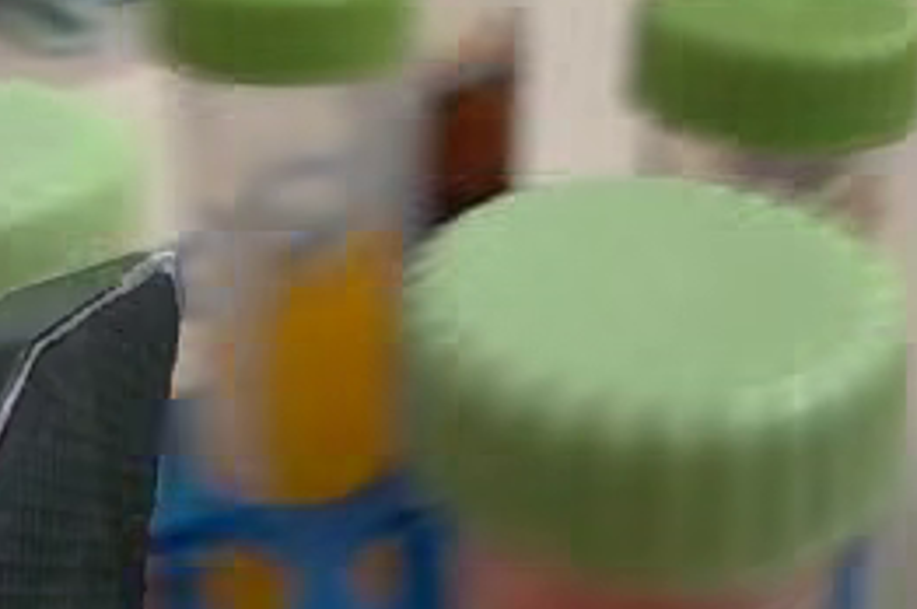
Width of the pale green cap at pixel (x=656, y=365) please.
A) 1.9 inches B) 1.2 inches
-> B) 1.2 inches
